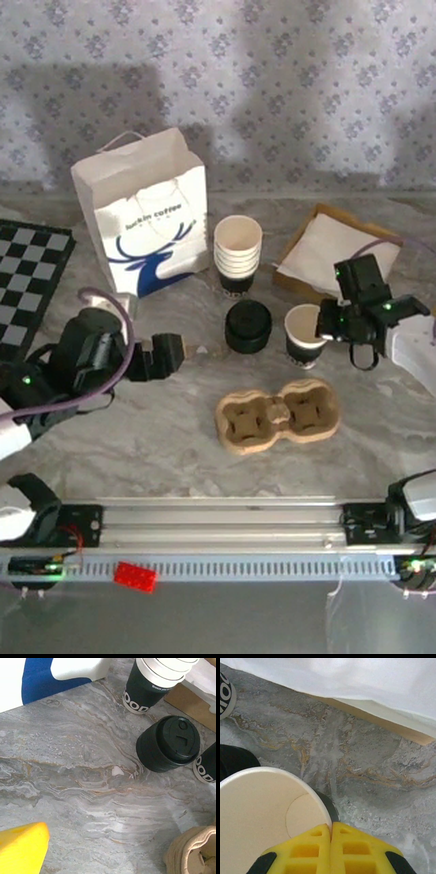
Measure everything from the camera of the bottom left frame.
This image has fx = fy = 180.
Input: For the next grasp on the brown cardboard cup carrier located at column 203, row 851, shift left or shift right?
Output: Right!
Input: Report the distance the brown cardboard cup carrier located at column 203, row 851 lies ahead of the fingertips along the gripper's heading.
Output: About 5.0 inches, forward only.
